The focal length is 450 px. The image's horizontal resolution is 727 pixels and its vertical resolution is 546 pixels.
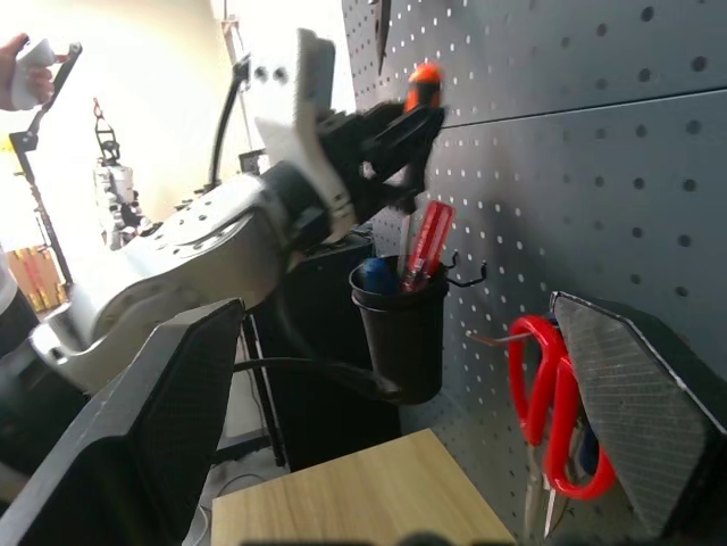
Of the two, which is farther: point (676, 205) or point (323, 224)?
point (323, 224)

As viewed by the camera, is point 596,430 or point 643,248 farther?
point 643,248

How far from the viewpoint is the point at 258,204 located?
0.228 m

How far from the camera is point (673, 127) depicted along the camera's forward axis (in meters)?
0.199

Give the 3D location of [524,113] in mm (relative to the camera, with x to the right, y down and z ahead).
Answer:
(111, -107, 297)

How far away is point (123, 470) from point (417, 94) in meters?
0.272

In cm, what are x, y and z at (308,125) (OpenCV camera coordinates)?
(-2.6, -7.8, 23.5)

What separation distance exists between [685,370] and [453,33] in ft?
1.179

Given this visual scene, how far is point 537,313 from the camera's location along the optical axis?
1.070 ft

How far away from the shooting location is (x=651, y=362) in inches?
2.79

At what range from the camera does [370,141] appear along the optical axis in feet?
0.869

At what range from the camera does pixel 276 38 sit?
0.229 meters

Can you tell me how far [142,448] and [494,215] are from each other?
33.3 cm

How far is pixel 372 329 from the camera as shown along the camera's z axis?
36.4cm

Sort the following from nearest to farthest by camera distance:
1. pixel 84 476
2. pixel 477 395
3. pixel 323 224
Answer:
pixel 84 476, pixel 323 224, pixel 477 395

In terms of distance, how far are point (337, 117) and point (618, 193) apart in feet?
0.524

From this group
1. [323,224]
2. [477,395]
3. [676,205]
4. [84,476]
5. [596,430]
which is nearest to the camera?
[84,476]

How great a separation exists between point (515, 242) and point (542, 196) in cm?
5.0

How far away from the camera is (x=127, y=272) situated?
20.6 cm

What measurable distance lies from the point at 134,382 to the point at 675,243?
0.238 metres

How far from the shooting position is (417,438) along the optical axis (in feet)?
1.912

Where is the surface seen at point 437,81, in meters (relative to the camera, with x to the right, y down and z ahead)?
(0.050, -0.120, 0.279)

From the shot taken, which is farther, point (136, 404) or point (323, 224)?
point (323, 224)
